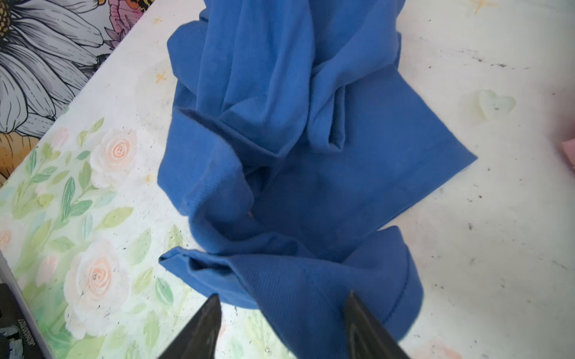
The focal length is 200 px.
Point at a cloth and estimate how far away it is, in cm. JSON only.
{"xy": [300, 65], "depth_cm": 15.8}
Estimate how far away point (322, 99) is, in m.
0.16
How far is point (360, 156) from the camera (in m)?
0.23
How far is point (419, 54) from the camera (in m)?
0.25
